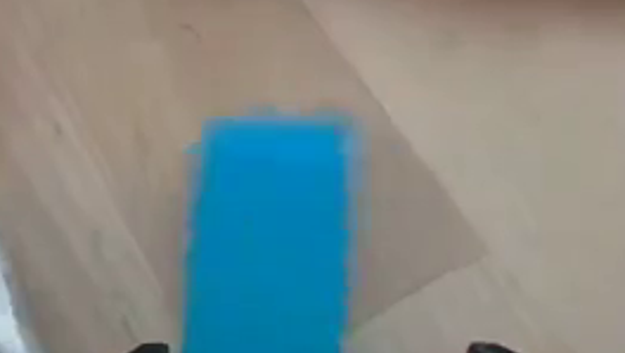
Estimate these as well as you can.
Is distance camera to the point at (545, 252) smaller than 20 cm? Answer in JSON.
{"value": true}
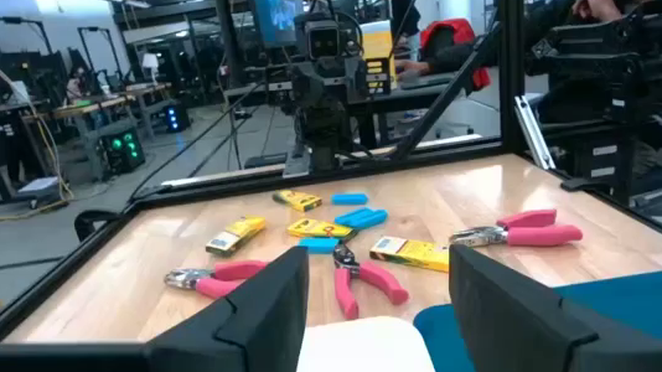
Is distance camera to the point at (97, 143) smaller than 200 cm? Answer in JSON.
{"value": false}
